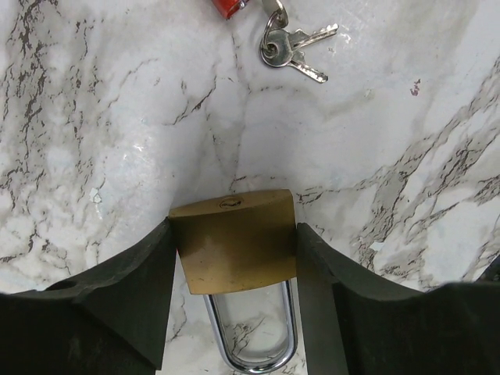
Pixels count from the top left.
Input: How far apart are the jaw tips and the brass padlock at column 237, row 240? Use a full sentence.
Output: The brass padlock at column 237, row 240 lies roughly 0.7 in from the fingertips.
